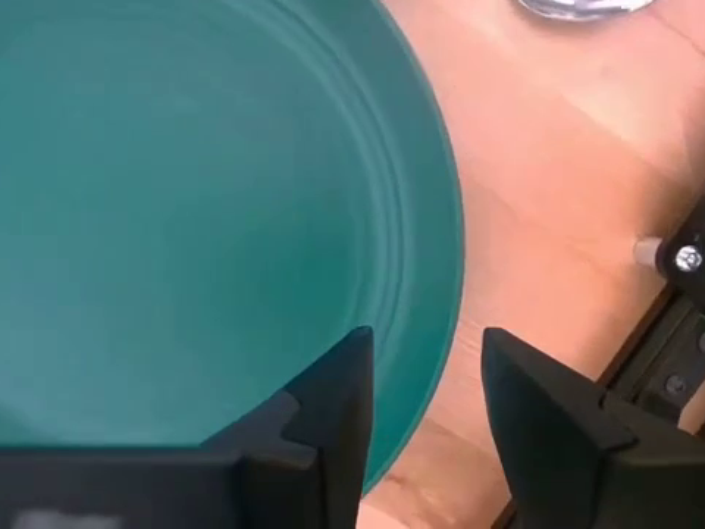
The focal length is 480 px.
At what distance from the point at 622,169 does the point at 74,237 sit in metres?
0.22

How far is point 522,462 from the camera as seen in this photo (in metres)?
0.07

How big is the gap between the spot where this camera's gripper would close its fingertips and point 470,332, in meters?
0.09

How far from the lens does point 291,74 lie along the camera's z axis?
17.5 centimetres

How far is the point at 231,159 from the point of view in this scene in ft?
0.60

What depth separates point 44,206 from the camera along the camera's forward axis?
18.8 cm

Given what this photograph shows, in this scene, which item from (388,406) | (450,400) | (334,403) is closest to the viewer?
(334,403)

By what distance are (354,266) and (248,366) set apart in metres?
0.06

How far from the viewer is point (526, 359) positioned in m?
0.08

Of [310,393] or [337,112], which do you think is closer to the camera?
[310,393]

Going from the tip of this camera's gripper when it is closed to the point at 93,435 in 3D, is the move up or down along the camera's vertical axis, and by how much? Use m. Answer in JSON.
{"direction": "down", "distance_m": 0.052}

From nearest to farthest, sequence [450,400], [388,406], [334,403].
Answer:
[334,403] < [388,406] < [450,400]

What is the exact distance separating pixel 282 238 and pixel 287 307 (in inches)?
1.09

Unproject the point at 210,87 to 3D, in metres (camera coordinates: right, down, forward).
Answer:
(-0.052, -0.066, 0.179)

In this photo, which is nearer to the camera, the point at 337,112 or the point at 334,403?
the point at 334,403

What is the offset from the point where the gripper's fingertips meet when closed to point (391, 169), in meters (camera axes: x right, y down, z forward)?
(-0.003, -0.053, 0.067)

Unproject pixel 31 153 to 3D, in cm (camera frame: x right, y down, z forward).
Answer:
(-12.0, -4.2, 18.5)

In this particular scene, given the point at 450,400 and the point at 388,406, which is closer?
the point at 388,406

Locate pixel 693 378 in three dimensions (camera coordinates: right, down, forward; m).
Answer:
(0.132, 0.044, 0.173)

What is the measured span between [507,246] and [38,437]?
0.20 meters

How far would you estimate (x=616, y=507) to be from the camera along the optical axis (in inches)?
1.94

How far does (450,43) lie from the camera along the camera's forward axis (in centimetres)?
17.4

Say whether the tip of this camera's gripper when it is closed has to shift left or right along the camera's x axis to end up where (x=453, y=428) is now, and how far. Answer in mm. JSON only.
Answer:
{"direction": "right", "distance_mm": 26}

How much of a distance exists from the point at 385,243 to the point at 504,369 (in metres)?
0.10

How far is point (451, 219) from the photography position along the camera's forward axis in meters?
0.17

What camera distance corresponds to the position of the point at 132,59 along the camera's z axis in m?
0.18

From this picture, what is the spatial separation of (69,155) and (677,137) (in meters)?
0.24
